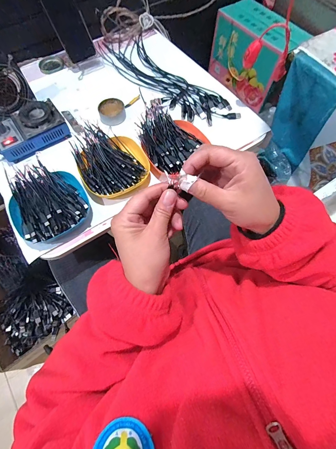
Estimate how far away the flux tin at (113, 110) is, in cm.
58.3
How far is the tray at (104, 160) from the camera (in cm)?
50.3
